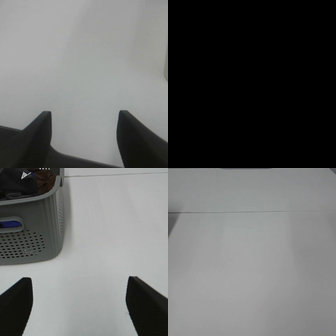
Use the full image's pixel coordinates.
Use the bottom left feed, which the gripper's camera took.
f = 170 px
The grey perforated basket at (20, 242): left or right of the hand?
The answer is left.
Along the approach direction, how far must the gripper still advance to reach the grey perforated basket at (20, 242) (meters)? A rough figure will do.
Looks like 0.24 meters.
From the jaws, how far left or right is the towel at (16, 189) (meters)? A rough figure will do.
0.15 meters to the left or so.
